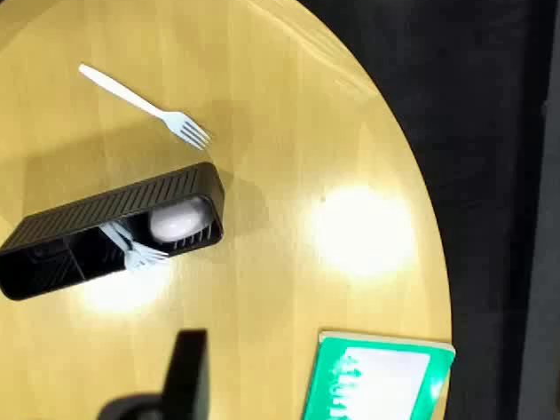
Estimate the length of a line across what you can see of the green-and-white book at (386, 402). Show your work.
Real span ≈ 19.7 cm
Opposite edges: (308, 393), (435, 408)
Apparent span = √((435 - 308)² + (408 - 393)²) = 128 px
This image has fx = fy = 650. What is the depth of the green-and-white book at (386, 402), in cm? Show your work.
Distance = focal length × real span / apparent span = 650 × 19.7 / 128 = 100.0 cm
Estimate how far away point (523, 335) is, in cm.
158.5
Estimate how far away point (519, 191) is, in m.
1.400
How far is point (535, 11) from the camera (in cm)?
123.2
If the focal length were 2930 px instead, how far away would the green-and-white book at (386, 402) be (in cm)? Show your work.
Distance = focal length × real span / apparent span = 2930 × 19.7 / 128 = 450.9 cm
